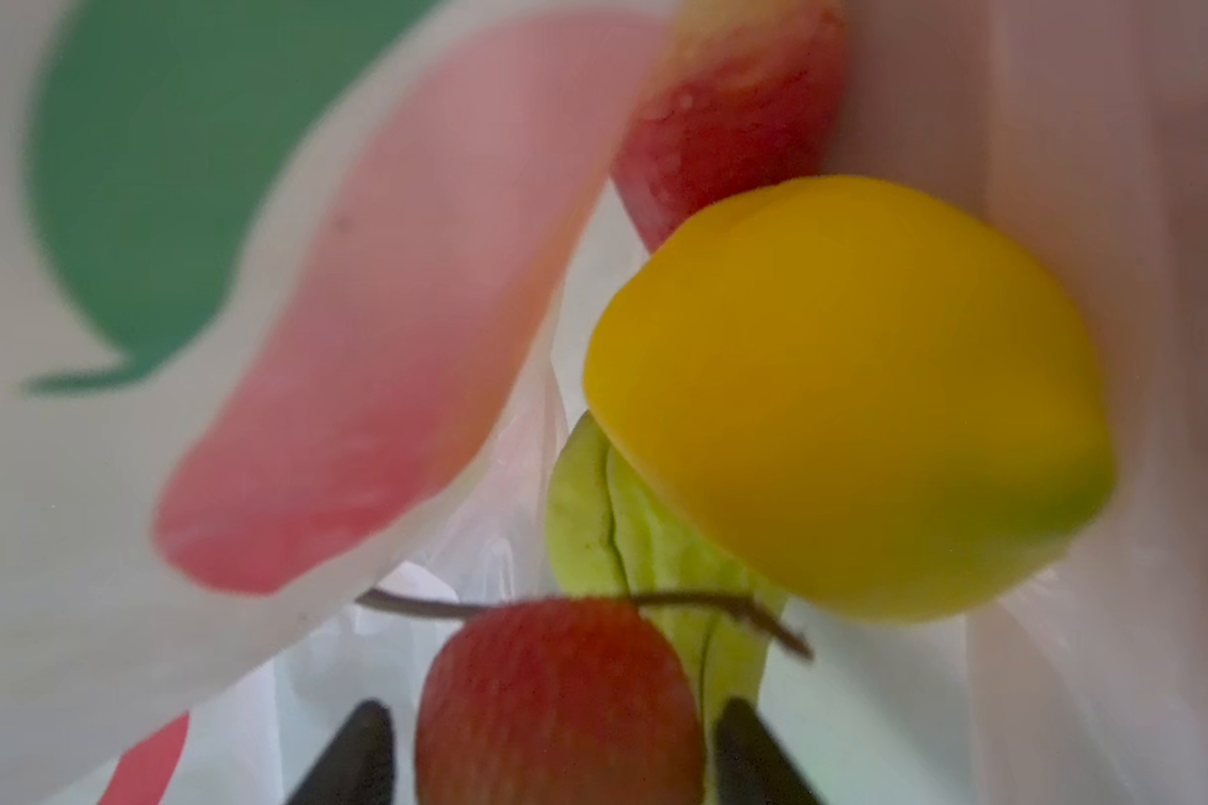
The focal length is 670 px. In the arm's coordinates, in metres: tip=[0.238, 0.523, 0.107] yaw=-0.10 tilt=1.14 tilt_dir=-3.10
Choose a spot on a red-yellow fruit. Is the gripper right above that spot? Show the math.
Red-yellow fruit: pixel (562, 734)
Where the gripper would land: (541, 735)
Error right in the picture ≈ 0.004 m
Error up in the picture ≈ 0.004 m
Picture right, in the arm's axes = (cos(yaw), sin(yaw)) = (cos(-0.10), sin(-0.10)) = (0.995, -0.100)
Picture up, in the arm's axes = (-sin(yaw), cos(yaw)) = (0.100, 0.995)
Move = error right × picture right + error up × picture up = 0.004 × (0.995, -0.100) + 0.004 × (0.100, 0.995) = (0.004, 0.004) m
New position = tip + move = (0.238, 0.523) + (0.004, 0.004) = (0.242, 0.527) m
Length of the move = √(0.004² + 0.004²) = 0.006 m
Lined up (within 0.02 m)? 0.006 < 0.02, so yes
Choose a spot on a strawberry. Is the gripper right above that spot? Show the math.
Strawberry: pixel (740, 101)
Where the gripper would land: (541, 735)
Error right in the picture ≈ -0.046 m, after correcting for the viewing angle (in raw pixels, the point is right of the landing spot)
Error up in the picture ≈ 0.065 m
Picture right, in the arm's axes = (cos(yaw), sin(yaw)) = (cos(-0.10), sin(-0.10)) = (0.995, -0.100)
Picture up, in the arm's axes = (-sin(yaw), cos(yaw)) = (0.100, 0.995)
Move = error right × picture right + error up × picture up = -0.046 × (0.995, -0.100) + 0.065 × (0.100, 0.995) = (-0.039, 0.069) m
New position = tip + move = (0.238, 0.523) + (-0.039, 0.069) = (0.199, 0.592) m
Length of the move = √((-0.039)² + 0.069²) = 0.079 m
Lined up (within 0.02 m)? 0.079 ≥ 0.02, so no
